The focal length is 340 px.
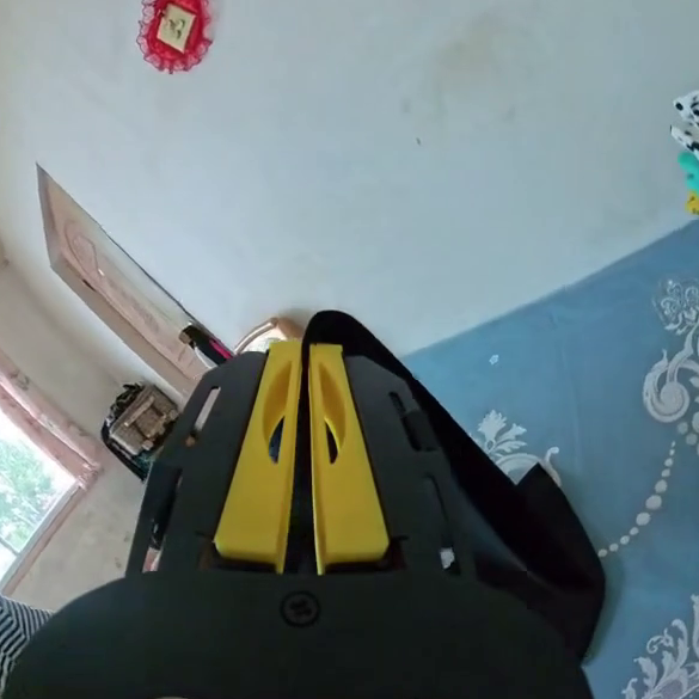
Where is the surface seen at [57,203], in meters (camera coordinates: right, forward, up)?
(-1.905, 1.563, 0.998)

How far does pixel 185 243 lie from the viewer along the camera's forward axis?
1.284 m

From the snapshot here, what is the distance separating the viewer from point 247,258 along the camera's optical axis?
3.956 feet

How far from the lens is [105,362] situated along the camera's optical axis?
10.217 ft

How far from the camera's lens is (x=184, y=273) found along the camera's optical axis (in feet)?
4.732

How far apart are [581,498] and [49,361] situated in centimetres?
455.5

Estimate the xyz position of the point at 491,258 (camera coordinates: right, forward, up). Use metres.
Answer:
(0.378, 0.836, 0.236)

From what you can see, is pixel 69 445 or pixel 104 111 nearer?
pixel 104 111

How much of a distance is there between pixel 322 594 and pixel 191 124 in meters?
1.217

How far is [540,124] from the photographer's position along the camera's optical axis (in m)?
0.560

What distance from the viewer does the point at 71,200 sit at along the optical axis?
144.7 centimetres

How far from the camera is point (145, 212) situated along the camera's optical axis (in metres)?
1.245

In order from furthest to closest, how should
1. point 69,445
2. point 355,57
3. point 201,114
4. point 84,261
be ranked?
1. point 69,445
2. point 84,261
3. point 201,114
4. point 355,57

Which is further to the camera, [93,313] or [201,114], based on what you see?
[93,313]

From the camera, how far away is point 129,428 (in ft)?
7.957

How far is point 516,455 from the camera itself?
59.6 centimetres

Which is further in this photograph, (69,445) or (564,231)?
(69,445)

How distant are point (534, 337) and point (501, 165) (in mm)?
407

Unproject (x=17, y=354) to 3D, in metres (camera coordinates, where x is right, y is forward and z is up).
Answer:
(-3.839, 2.672, -0.050)

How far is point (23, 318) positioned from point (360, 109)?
449.7 centimetres

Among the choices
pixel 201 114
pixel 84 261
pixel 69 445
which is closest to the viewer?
pixel 201 114

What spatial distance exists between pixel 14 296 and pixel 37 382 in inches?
47.76

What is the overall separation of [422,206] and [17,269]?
473.7 centimetres
